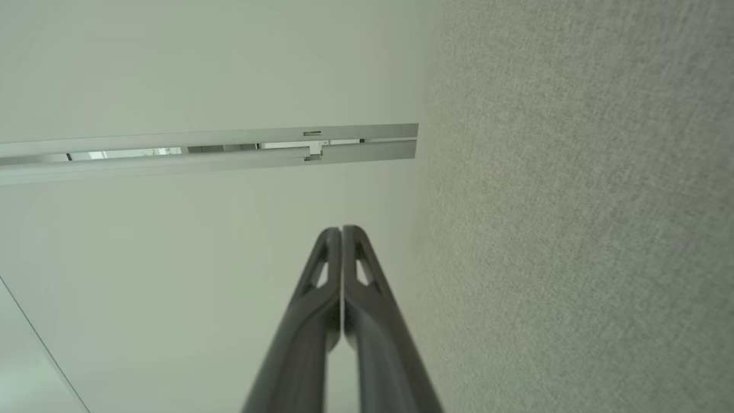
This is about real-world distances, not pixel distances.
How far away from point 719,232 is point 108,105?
2.750 ft

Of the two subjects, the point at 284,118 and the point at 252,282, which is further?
the point at 252,282

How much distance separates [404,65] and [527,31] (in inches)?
19.92

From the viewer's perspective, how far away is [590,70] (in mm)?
188

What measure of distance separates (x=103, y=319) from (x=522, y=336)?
3.487 feet

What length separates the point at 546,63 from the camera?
22.0cm

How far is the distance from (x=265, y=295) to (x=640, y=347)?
2.969 feet

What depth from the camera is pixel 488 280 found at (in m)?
0.296

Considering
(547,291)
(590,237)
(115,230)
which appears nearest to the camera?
(590,237)

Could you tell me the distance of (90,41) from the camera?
60.9 centimetres

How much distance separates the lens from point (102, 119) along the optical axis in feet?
2.231

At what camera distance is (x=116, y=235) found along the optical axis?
31.84 inches

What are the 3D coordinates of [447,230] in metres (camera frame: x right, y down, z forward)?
(0.078, 0.024, 0.381)

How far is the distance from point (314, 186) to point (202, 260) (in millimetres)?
337

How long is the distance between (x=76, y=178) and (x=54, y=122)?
115mm

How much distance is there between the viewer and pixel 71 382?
104.5 centimetres

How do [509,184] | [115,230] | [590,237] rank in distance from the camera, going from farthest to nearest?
[115,230], [509,184], [590,237]

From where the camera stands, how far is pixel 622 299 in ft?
0.584

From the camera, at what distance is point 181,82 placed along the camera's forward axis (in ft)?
2.199

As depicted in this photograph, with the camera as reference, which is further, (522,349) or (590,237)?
(522,349)

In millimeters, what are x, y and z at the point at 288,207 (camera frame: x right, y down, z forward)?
(-178, 2, 842)

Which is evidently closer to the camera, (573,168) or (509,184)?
(573,168)

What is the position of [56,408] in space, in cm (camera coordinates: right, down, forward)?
(-96.4, 63.3, 105.1)
